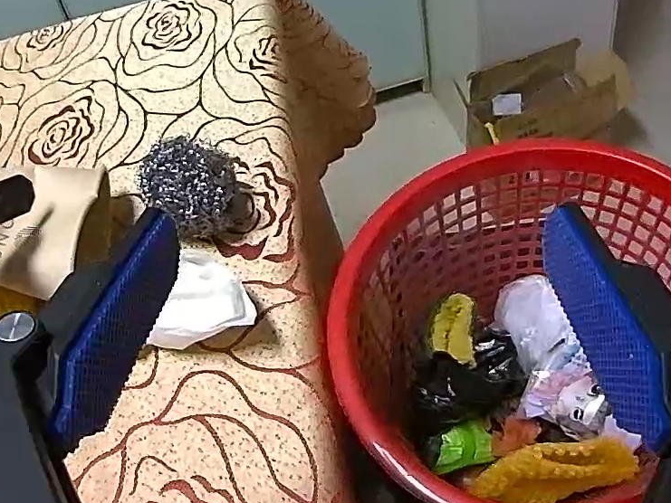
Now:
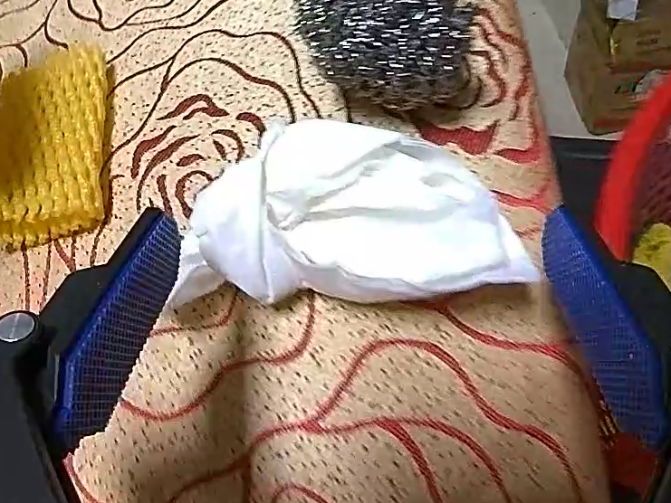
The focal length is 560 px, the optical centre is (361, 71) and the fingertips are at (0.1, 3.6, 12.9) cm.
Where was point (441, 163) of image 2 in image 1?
[210, 266]
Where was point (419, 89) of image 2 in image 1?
[205, 224]
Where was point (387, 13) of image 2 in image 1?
[179, 181]
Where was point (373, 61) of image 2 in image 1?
[176, 210]
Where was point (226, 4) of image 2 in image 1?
[107, 176]
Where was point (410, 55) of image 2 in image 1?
[195, 205]
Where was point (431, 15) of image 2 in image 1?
[202, 181]
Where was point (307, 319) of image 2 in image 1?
[154, 363]
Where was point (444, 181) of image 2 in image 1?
[211, 276]
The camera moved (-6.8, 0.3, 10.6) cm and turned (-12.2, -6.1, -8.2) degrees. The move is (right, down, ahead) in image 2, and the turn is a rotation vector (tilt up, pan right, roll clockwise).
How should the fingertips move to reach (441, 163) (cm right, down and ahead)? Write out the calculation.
Match in image 1: (210, 266)
Lens distortion: too large to triangulate
Estimated depth ≈ 13.7 cm
Right of the camera = (x - centre x) · depth / focal length = (441 - 361) · 13.7 / 560 = 2.0 cm
Down from the camera = (y - centre y) · depth / focal length = (163 - 71) · 13.7 / 560 = 2.3 cm
From the fingertips = (right, down, depth) - fingertips = (2.0, 2.3, 13.7) - (0.1, 3.6, 12.9) = (1.9, -1.3, 0.8) cm
Between the fingers? maybe
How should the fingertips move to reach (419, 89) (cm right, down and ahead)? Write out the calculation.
Match in image 1: (205, 224)
Lens distortion: too large to triangulate
Estimated depth ≈ 15.9 cm
Right of the camera = (x - centre x) · depth / focal length = (419 - 361) · 15.9 / 560 = 1.6 cm
Down from the camera = (y - centre y) · depth / focal length = (89 - 71) · 15.9 / 560 = 0.5 cm
From the fingertips = (right, down, depth) - fingertips = (1.6, 0.5, 15.9) - (0.1, 3.6, 12.9) = (1.5, -3.1, 3.0) cm
Between the fingers? no
